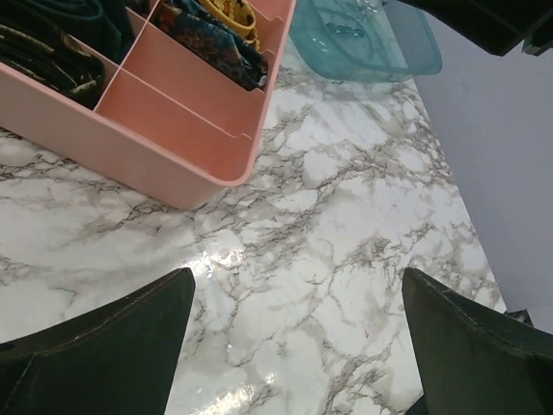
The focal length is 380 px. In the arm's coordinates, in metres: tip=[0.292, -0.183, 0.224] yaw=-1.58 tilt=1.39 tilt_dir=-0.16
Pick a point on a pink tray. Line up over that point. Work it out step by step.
Pink tray: pixel (172, 130)
Spot straight below the gripper: (133, 345)
Gap right in the image ≈ -0.014 m, ignoring height (the point only appears right of the landing spot because of the viewpoint)
Gap up in the image ≈ 0.181 m
Image right, in the arm's axes = (cos(yaw), sin(yaw)) = (cos(-1.58), sin(-1.58)) = (-0.009, -1.000)
Image up, in the arm's axes = (-sin(yaw), cos(yaw)) = (1.000, -0.009)
Move = gap right · image right + gap up · image up = -0.014 · (-0.009, -1.000) + 0.181 · (1.000, -0.009) = (0.181, 0.012) m
Goal = tip + move = (0.292, -0.183) + (0.181, 0.012) = (0.473, -0.171) m
Distance to move = √(0.181² + 0.012²) = 0.181 m
Lined up before the move (within 0.02 m)? 0.181 ≥ 0.02, so no
